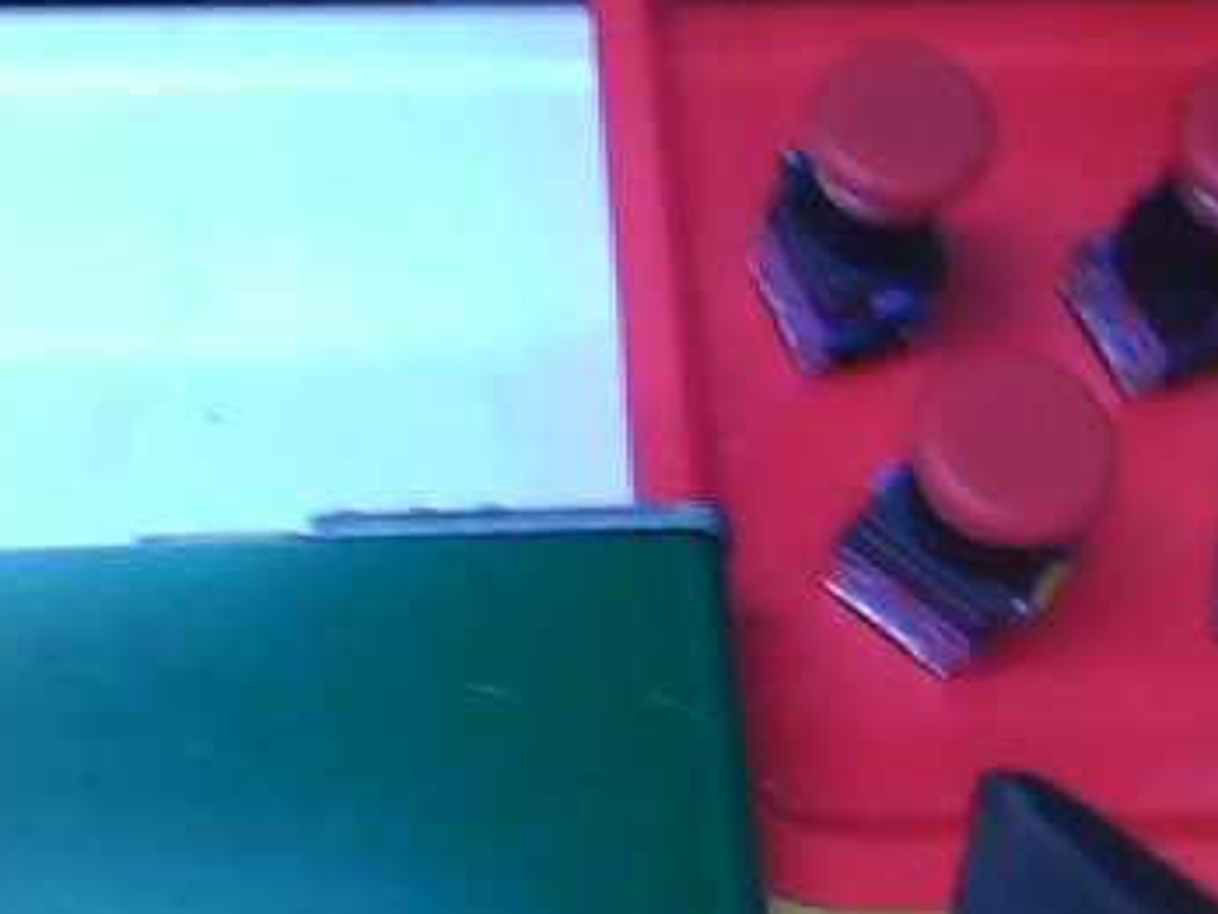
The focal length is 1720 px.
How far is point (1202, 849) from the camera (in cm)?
33.4
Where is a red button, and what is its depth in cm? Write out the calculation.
Position in the image: (894, 117)
Endpoints: (832, 67), (955, 191)
Span in pixels = √((955 − 832)² + (191 − 67)²) = 175 px
Actual span ≈ 3.5 cm
Depth = focal length × actual span ÷ span in pixels = 1720 × 3.5 ÷ 175 = 34.4 cm
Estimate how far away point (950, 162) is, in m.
0.341
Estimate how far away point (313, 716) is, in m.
0.306
